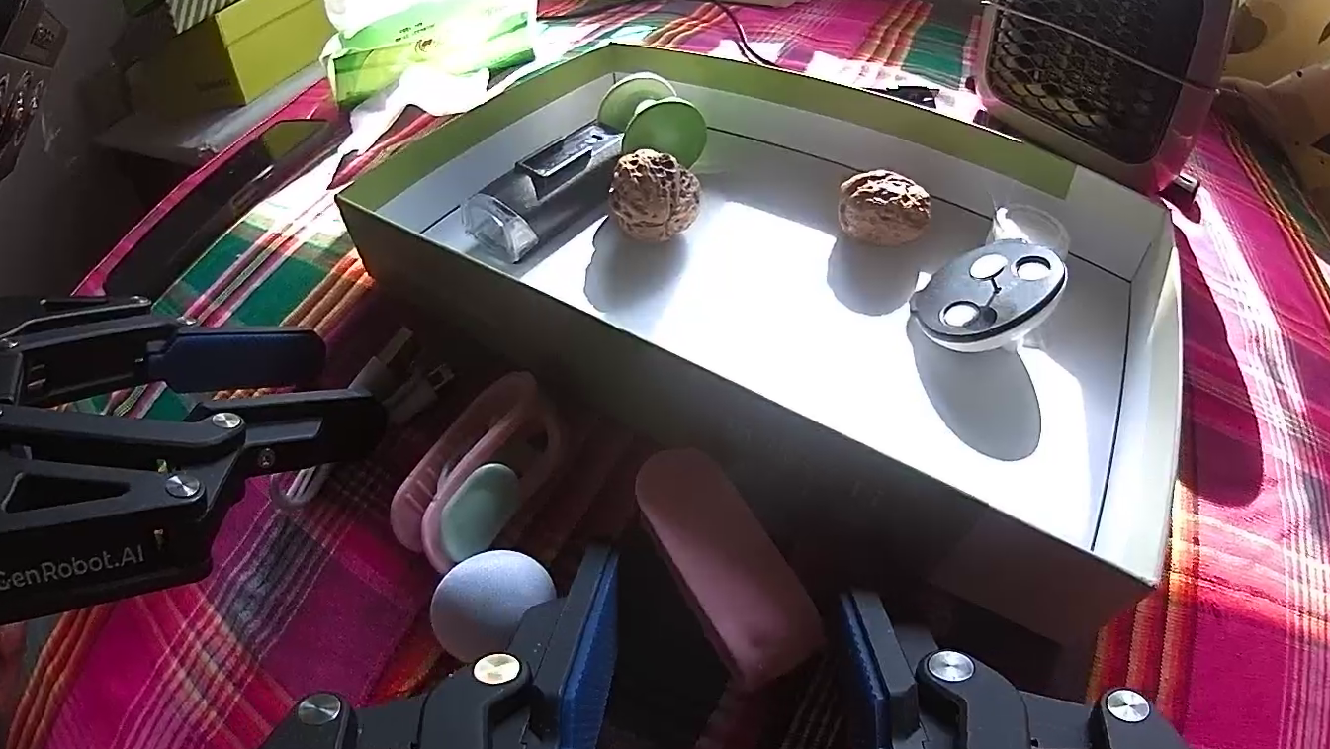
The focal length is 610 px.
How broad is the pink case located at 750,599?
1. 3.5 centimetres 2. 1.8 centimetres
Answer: 2.
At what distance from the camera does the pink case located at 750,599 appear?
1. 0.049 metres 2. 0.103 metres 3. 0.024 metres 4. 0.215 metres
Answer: 2.
